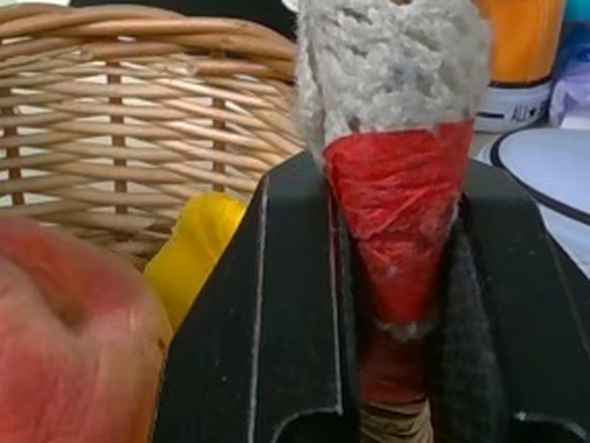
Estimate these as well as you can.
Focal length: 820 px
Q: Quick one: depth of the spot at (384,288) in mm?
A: About 74 mm from the camera.
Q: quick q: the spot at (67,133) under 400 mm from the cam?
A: Yes.
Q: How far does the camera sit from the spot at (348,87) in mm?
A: Around 71 mm.
